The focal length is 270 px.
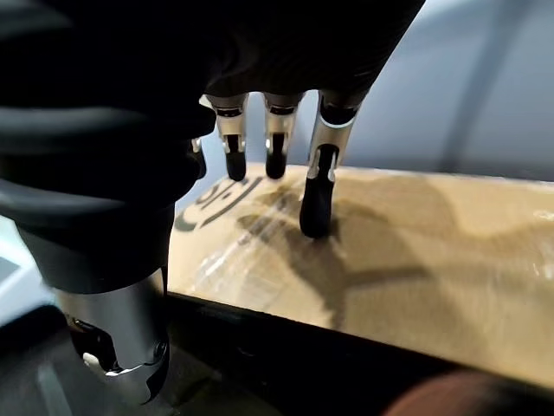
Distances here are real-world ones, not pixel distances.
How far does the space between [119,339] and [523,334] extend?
0.466 ft

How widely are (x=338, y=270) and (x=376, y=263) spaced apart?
0.061ft

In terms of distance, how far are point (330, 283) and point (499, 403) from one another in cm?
7.2

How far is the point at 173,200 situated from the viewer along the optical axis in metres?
0.066

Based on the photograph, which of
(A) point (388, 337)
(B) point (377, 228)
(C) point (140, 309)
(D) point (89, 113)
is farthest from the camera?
(B) point (377, 228)

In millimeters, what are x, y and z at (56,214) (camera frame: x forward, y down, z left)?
(53, -1, 40)

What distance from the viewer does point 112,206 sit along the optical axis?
0.185 ft

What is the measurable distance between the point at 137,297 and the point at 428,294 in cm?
11.4

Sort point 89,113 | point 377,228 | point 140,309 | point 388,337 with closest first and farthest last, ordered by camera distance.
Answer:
point 89,113 < point 140,309 < point 388,337 < point 377,228

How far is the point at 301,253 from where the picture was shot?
157 millimetres

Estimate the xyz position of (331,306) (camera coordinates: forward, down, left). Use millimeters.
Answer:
(123, 38, -31)

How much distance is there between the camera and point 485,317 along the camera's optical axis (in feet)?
0.370

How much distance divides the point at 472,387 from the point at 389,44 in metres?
0.119

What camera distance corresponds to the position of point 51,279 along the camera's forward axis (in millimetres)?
66

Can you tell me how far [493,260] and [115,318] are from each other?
160mm

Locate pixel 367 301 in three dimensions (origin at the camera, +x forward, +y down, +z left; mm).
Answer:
(120, 35, -45)

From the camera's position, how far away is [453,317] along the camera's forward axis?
11.2cm

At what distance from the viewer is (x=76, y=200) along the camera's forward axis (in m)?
0.053

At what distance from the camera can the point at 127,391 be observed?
8.7 centimetres

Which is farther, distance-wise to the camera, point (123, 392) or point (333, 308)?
point (333, 308)

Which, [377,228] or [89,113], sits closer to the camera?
[89,113]

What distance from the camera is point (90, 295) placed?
69 millimetres

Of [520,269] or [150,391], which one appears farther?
[520,269]
